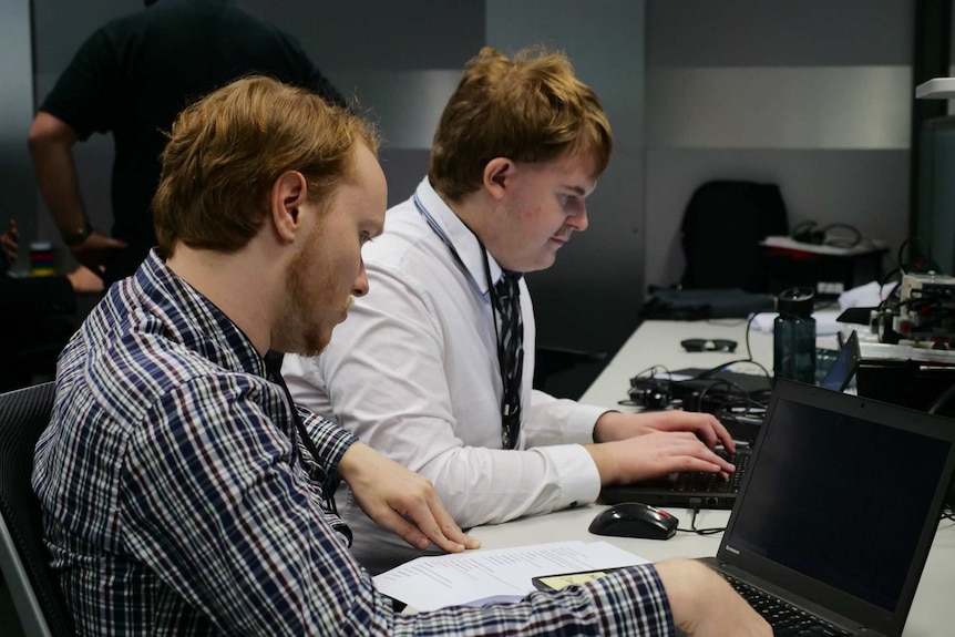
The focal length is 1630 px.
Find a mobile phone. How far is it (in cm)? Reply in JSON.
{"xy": [568, 578], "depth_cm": 176.6}
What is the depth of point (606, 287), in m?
4.39
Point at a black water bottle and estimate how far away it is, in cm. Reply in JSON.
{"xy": [794, 336], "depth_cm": 262.2}
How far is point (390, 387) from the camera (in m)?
2.02
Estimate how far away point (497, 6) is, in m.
4.21
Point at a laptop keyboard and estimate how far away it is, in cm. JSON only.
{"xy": [715, 478], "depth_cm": 210.9}
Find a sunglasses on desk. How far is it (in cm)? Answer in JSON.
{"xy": [709, 345], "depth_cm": 319.6}
